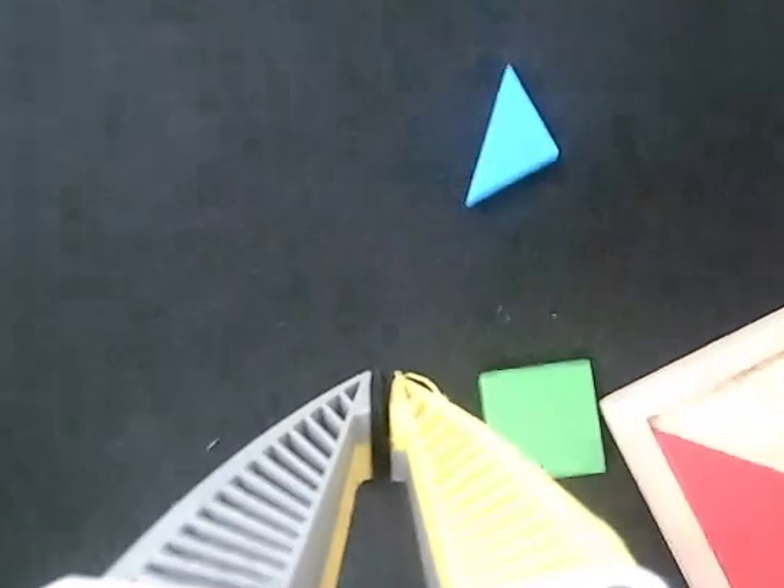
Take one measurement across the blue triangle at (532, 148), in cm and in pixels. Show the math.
True size ≈ 2.5 cm
Edge pixels: (485, 134), (558, 156)
Size in pixels = √((558 - 485)² + (156 - 134)²) = 76 px
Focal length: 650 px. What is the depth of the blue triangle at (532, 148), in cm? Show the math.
Distance = focal length × true size / size in pixels = 650 × 2.5 / 76 = 21.4 cm
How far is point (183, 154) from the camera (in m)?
0.225
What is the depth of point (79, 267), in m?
0.225
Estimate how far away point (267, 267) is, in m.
0.220
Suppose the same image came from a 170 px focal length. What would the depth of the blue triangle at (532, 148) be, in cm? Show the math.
Distance = focal length × true size / size in pixels = 170 × 2.5 / 76 = 5.6 cm
